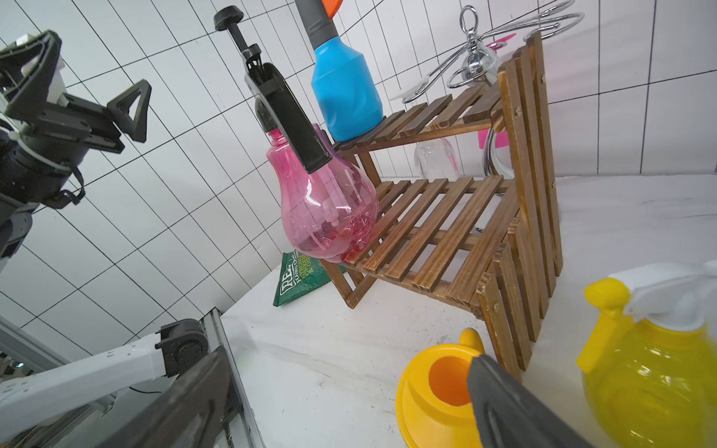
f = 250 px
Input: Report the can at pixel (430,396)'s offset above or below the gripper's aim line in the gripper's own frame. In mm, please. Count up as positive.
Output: -130
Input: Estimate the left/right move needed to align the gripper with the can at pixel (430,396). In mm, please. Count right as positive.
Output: 68
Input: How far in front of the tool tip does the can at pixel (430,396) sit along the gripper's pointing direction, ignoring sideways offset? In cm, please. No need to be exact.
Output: 7
